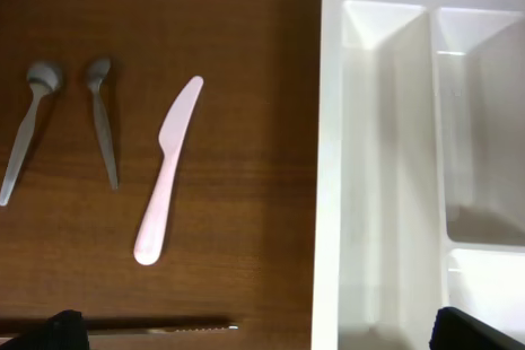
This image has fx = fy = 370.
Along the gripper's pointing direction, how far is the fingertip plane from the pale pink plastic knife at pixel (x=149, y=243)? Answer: Roughly 18.2 centimeters
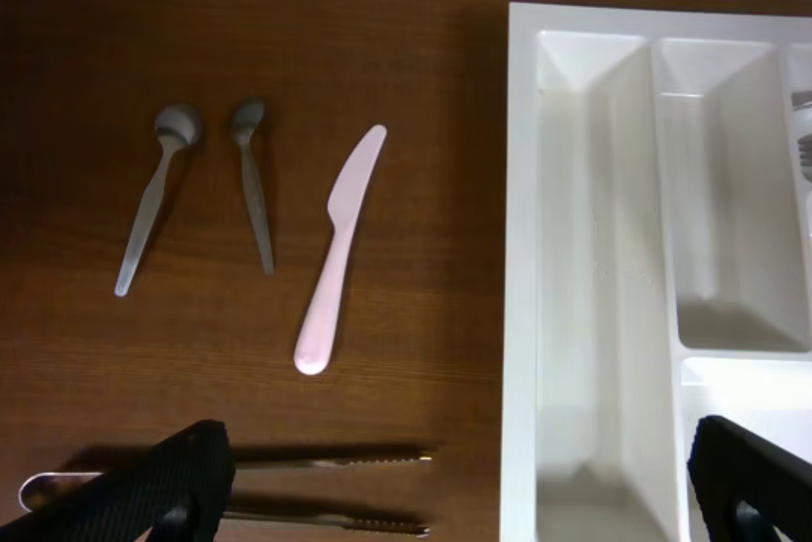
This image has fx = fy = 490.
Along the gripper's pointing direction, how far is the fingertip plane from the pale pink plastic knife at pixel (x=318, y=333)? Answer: Roughly 18.5 centimeters
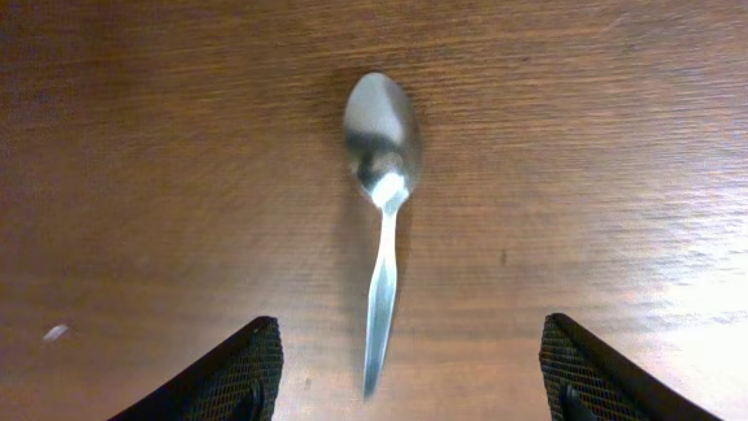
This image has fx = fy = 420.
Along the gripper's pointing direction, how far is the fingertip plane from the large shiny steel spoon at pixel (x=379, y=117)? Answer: Roughly 6.3 centimeters
